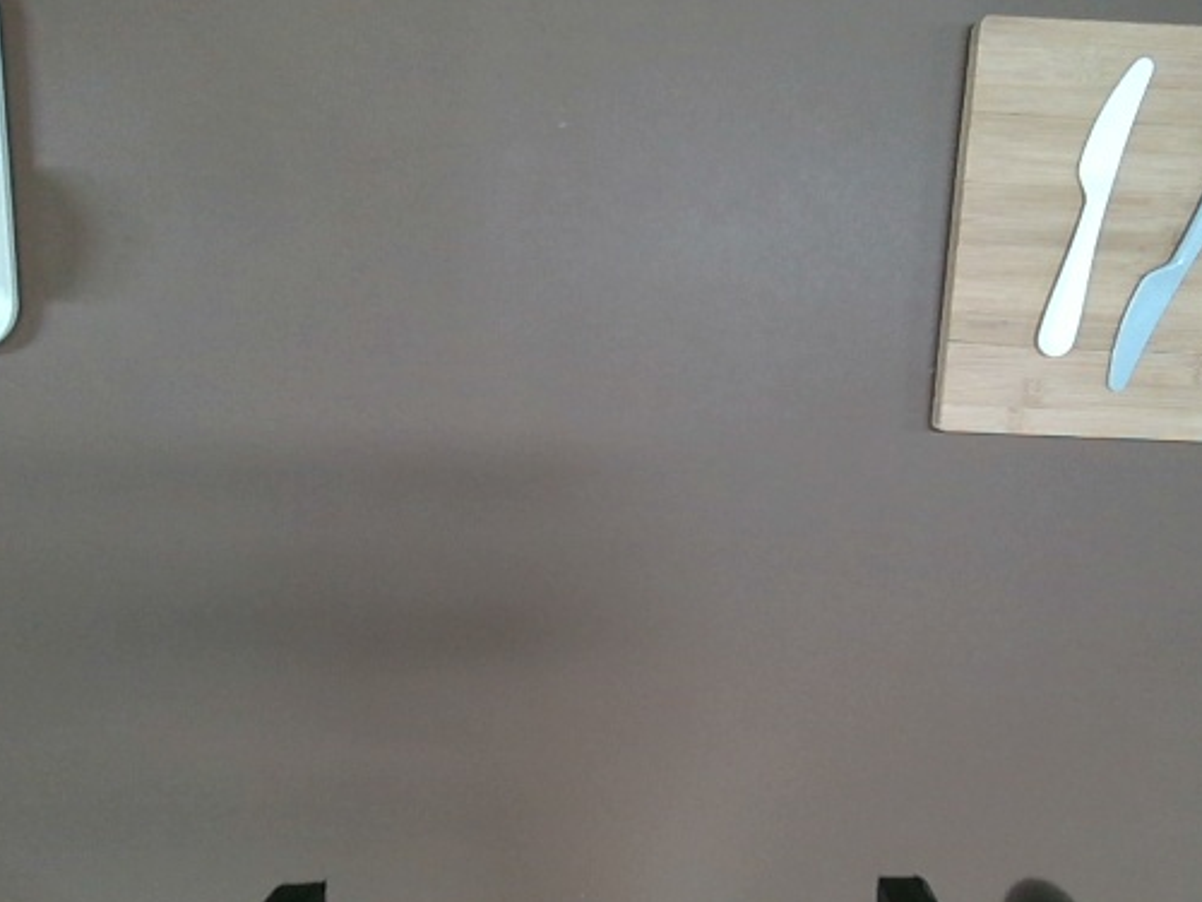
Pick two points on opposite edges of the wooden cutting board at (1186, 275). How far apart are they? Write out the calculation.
Actual size ~ 24.1 cm
Opposite edges: (1179, 438), (1198, 27)
Size in the image = sqrt((1198 - 1179)**2 + (438 - 27)**2) = 411 px
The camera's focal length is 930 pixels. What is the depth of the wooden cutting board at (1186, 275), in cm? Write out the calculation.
Distance from the camera = focal length * actual size / size in the image = 930 * 24.1 / 411 = 54.5 cm
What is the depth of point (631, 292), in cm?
57.1
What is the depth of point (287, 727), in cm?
63.0
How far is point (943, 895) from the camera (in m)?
0.68
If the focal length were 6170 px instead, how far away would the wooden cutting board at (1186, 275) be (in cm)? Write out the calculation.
Distance from the camera = focal length * actual size / size in the image = 6170 * 24.1 / 411 = 361.8 cm
